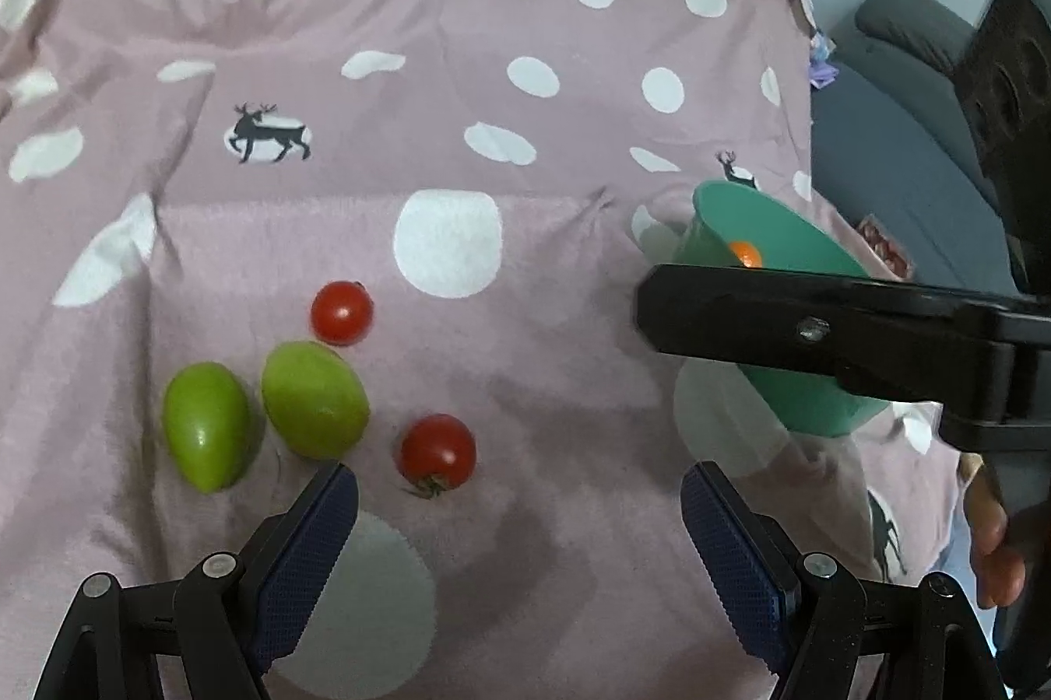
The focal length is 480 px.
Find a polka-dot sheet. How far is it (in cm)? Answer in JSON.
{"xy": [229, 102], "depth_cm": 31.3}
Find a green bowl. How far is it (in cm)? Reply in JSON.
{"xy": [808, 404], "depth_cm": 22.8}
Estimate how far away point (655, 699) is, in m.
0.133
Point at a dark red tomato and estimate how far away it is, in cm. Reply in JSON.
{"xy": [437, 460], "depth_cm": 16.3}
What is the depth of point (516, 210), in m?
0.288
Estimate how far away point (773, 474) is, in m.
0.207
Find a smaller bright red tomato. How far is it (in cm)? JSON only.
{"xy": [341, 313], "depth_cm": 19.6}
